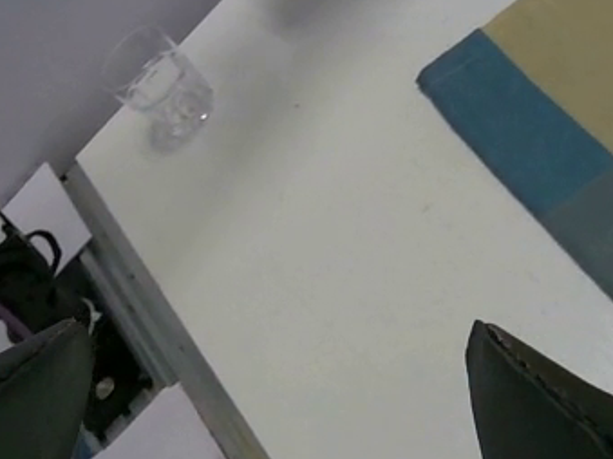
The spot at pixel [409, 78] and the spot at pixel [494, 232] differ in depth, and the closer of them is the spot at pixel [494, 232].
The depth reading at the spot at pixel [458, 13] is 60.6 cm.
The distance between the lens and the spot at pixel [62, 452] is 13.0 cm.
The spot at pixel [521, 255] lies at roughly 45.8 cm from the camera.
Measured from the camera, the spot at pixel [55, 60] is 83.1 cm away.
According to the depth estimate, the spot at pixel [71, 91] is 85.7 cm from the camera.
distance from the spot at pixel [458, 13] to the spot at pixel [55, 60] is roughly 47.8 cm
